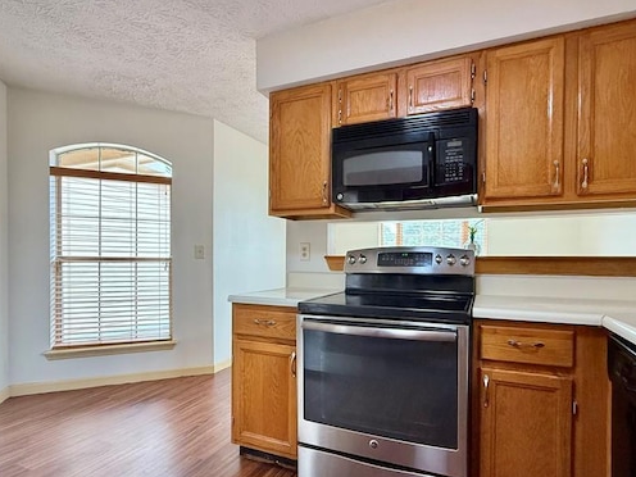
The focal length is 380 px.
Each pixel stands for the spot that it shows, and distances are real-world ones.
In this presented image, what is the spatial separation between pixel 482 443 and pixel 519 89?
156 centimetres

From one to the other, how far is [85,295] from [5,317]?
1.71 feet

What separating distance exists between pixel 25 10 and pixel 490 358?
9.51 feet

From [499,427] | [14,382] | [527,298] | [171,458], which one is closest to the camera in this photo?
[499,427]

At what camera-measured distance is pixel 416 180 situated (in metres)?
1.87

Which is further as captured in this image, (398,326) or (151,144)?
(151,144)

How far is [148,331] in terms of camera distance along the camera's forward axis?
3.54m

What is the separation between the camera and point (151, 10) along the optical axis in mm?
2167

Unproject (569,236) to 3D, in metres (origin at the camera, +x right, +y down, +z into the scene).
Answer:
(1.33, -0.01, 1.91)

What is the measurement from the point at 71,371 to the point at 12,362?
0.40 m

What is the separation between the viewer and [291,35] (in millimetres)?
2250

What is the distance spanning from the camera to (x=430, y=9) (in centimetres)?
189

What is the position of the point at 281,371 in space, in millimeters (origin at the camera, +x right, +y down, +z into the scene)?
(-178, 681, 1933)

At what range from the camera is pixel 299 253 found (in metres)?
2.50

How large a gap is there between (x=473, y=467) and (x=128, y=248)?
10.5ft

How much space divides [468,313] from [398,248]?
0.68m

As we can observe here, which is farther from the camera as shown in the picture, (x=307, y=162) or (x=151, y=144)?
(x=151, y=144)

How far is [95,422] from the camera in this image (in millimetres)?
2610

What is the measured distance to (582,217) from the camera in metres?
1.83

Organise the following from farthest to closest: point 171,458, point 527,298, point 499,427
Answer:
point 171,458 → point 527,298 → point 499,427

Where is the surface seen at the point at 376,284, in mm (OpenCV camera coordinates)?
(334, 259, 2106)

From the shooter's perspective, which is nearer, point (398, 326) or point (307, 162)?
point (398, 326)

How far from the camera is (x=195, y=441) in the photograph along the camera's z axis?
7.55 ft
